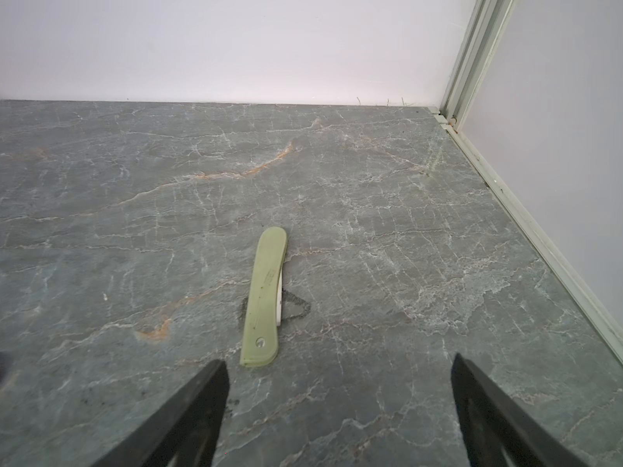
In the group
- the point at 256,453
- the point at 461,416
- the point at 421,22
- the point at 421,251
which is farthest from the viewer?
the point at 421,22

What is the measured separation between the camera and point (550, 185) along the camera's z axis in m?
0.276

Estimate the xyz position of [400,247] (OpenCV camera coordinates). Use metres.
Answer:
(0.079, 0.011, 0.224)

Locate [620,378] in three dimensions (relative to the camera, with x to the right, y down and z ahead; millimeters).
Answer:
(205, 90, 156)

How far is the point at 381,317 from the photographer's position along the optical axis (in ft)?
0.602

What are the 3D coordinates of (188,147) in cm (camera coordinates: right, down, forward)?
(-14.1, -9.4, 32.0)

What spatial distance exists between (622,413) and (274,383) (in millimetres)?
213

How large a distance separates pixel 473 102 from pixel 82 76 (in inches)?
21.64

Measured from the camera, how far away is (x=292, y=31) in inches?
12.99

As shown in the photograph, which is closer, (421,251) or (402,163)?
(421,251)

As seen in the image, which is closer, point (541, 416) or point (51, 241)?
point (541, 416)

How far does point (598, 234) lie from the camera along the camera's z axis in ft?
0.765

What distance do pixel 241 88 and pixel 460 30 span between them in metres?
0.301

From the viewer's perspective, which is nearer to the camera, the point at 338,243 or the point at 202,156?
the point at 338,243

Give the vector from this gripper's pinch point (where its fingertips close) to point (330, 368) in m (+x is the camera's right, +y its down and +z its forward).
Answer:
(0.003, 0.030, 0.069)

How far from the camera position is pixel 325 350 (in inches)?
6.73

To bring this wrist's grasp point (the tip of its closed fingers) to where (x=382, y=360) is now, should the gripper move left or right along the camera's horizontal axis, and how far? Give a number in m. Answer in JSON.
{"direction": "right", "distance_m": 0.036}

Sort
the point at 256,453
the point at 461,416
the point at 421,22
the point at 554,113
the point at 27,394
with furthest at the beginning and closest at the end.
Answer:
1. the point at 421,22
2. the point at 554,113
3. the point at 27,394
4. the point at 256,453
5. the point at 461,416

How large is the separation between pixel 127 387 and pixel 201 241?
10.2 centimetres

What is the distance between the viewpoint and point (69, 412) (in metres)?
0.157

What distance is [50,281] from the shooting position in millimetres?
209

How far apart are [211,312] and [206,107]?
0.305m

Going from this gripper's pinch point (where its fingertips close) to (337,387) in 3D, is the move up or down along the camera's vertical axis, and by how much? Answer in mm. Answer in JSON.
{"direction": "down", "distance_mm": 37}

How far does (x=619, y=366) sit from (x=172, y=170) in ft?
1.336

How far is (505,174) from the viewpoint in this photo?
31.2 centimetres

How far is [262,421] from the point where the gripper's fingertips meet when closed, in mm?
81

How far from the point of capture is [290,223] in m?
0.243
